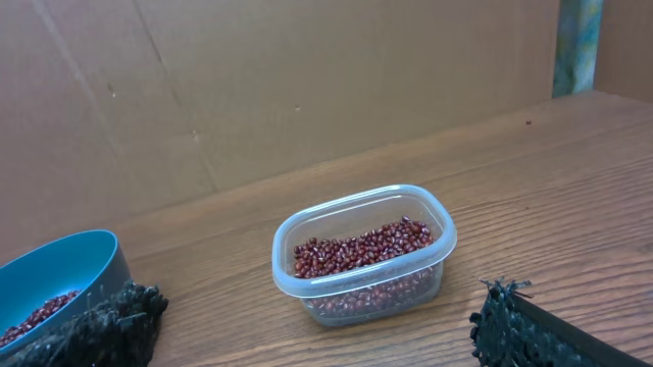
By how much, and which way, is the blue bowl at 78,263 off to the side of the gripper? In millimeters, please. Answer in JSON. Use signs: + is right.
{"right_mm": -285}
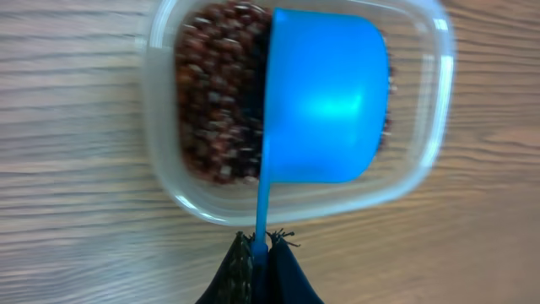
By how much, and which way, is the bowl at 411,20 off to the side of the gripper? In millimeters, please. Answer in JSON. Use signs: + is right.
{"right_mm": 118}
